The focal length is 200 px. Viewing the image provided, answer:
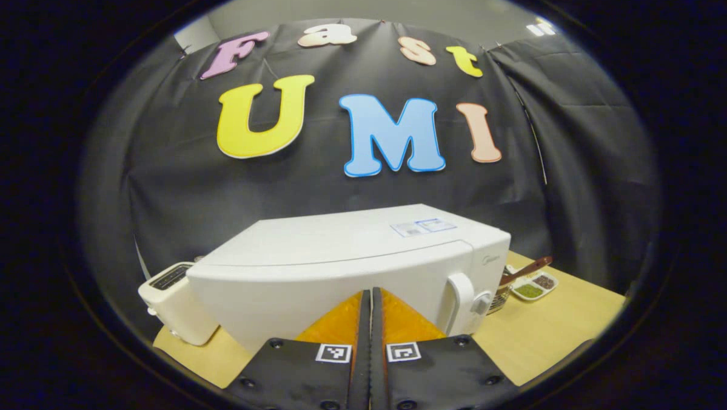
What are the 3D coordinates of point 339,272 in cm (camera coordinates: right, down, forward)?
(-2.2, 6.8, 16.2)

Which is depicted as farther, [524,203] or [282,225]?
[524,203]

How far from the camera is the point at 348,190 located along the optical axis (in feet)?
1.902

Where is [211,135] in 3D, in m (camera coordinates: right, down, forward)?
(-0.505, -0.257, 0.453)

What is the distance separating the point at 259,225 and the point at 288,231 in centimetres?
10.1

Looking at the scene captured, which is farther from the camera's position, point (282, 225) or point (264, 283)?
point (282, 225)

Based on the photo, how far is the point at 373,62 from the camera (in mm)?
546

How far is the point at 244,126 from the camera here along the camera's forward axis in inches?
19.04

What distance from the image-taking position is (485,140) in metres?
0.665

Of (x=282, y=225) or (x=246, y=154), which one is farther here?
(x=246, y=154)

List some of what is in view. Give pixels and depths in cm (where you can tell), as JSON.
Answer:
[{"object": "white microwave", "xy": [344, 266], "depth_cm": 17.0}, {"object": "cream toaster", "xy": [174, 306]}]

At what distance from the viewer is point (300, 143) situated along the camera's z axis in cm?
53.2

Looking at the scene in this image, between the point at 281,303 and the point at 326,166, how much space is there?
470 mm

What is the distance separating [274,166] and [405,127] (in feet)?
1.451

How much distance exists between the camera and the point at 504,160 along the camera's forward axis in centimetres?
68.6

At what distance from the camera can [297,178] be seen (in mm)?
542

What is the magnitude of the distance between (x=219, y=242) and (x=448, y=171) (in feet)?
2.716

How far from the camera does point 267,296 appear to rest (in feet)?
0.492
